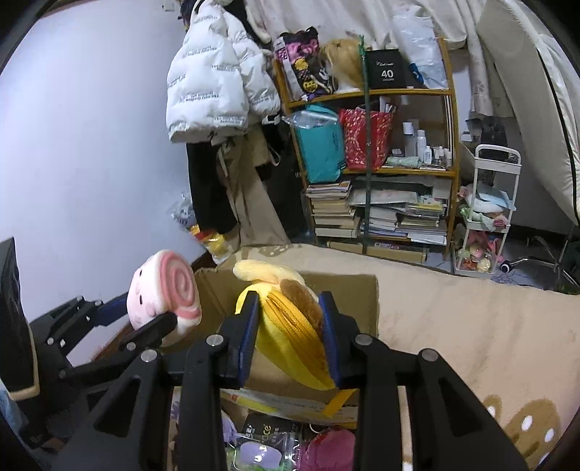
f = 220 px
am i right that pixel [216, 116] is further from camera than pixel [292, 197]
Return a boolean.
false
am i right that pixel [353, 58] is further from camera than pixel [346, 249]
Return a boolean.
false
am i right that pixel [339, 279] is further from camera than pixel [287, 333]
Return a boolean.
true
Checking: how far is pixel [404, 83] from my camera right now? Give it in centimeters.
That's 59.4 centimeters.
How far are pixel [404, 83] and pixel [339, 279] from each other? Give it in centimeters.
Just about 80.6 centimeters.
